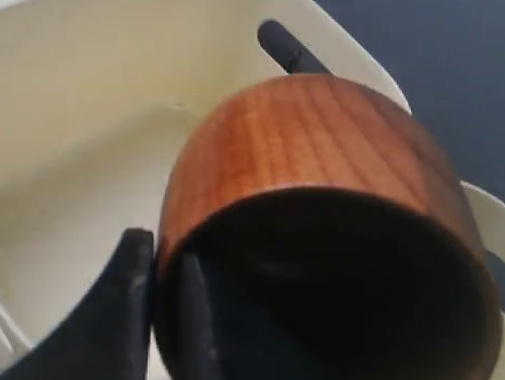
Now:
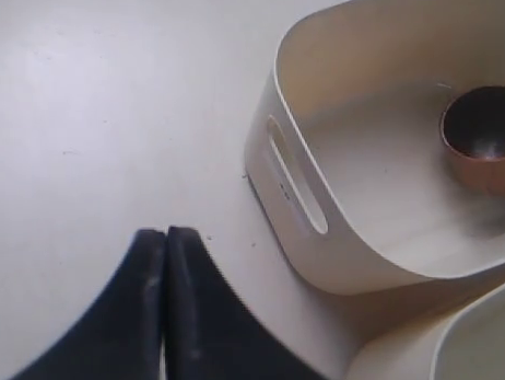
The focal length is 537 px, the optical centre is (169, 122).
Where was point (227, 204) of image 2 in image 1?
out of view
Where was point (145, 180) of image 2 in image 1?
out of view
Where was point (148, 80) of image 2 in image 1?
out of view
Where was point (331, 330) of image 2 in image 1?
out of view
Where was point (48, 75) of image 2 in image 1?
out of view
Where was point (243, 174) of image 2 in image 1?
out of view
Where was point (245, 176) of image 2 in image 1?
out of view
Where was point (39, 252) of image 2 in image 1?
out of view
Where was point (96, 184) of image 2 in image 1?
out of view
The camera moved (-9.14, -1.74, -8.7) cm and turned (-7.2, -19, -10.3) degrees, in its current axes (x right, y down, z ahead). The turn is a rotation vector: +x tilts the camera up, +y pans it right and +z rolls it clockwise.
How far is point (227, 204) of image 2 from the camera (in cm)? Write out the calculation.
In image 1: out of view, so can't triangulate
Estimated depth ≈ 42.6 cm
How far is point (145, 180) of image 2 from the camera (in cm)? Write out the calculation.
In image 1: out of view, so can't triangulate
Estimated depth ≈ 43.2 cm
